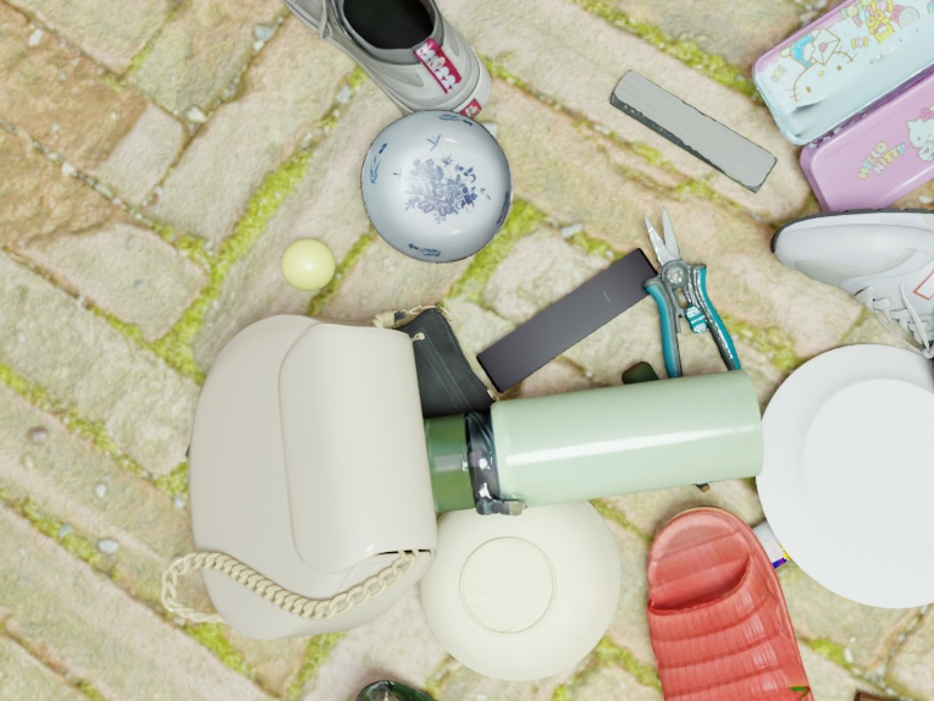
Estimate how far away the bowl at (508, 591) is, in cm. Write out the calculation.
Edge pixels: (419, 589), (621, 589)
Actual span parallel to the image plane ≈ 14.3 cm
Span in the image = 621 − 419 = 202 px
Focal length ≈ 1120 px
Distance = focal length × actual span ÷ span in the image = 1120 × 14.3 ÷ 202 = 79.3 cm
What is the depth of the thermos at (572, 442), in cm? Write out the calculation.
Edge pixels: (428, 466), (760, 423)
Actual span parallel to the image plane ≈ 23.0 cm
Span in the image = √((760 − 428)² + (466 − 423)²) = 335 px
Distance = focal length × actual span ÷ span in the image = 1120 × 23.0 ÷ 335 = 76.9 cm
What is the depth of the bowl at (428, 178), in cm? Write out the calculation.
Edge pixels: (360, 187), (513, 187)
Actual span parallel to the image plane ≈ 11.5 cm
Span in the image = 513 − 360 = 153 px
Distance = focal length × actual span ÷ span in the image = 1120 × 11.5 ÷ 153 = 84.2 cm
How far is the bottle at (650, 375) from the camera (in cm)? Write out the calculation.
Edge pixels: (625, 369), (709, 487)
Actual span parallel to the image plane ≈ 10.6 cm
Span in the image = √((709 − 625)² + (487 − 369)²) = 145 px
Distance = focal length × actual span ÷ span in the image = 1120 × 10.6 ÷ 145 = 81.9 cm
